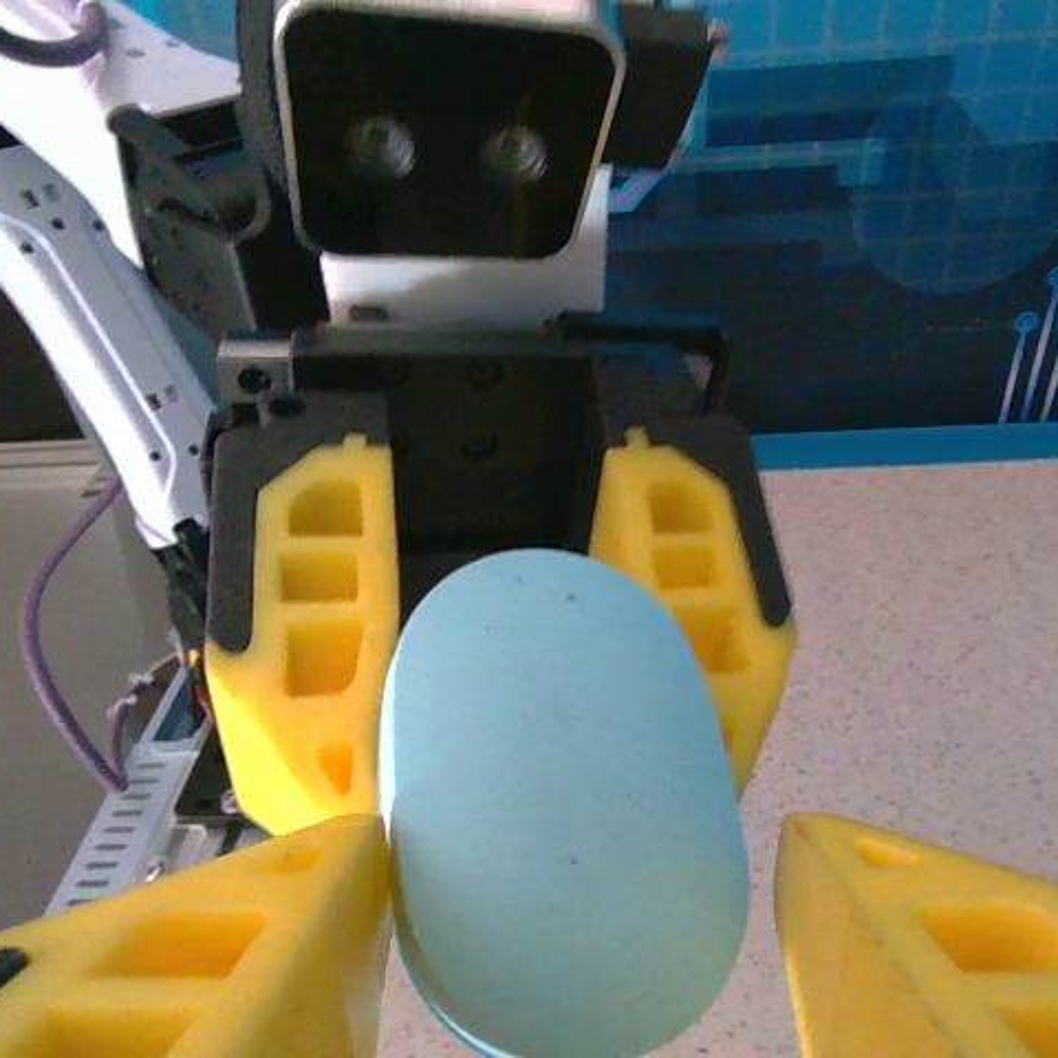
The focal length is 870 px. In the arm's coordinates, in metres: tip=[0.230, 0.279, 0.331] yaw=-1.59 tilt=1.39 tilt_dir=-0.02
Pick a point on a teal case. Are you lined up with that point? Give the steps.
Teal case: pixel (554, 796)
Spot straight below the gripper: (586, 858)
Gap right in the picture ≈ -0.003 m
Gap up in the picture ≈ 0.003 m
Picture right, in the arm's axes = (cos(yaw), sin(yaw)) = (cos(-1.59), sin(-1.59)) = (-0.019, -1.000)
Picture up, in the arm's axes = (-sin(yaw), cos(yaw)) = (1.000, -0.019)
Move = gap right * picture right + gap up * picture up = -0.003 * (-0.019, -1.000) + 0.003 * (1.000, -0.019) = (0.003, 0.003) m
New position = tip + move = (0.230, 0.279) + (0.003, 0.003) = (0.233, 0.282) m
Distance to move = sqrt(0.003^2 + 0.003^2) = 0.004 m
Lined up (within 0.02 m)? 0.004 < 0.02, so yes
